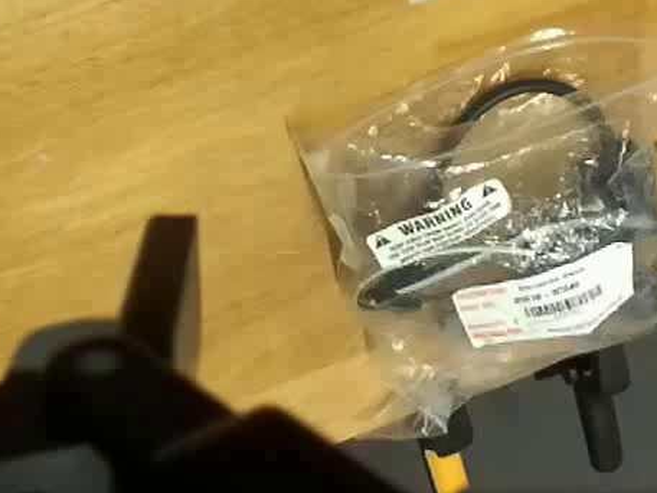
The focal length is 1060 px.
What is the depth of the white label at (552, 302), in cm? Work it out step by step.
Physical size ≈ 10.3 cm
Edges: (466, 329), (631, 279)
Size in pixels = √((631 - 466)² + (329 - 279)²) = 172 px
Distance = focal length · physical size / size in pixels = 1060 · 10.3 / 172 = 63.5 cm
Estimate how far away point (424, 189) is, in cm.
59.6
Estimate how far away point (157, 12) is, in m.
0.51
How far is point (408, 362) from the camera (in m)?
0.65
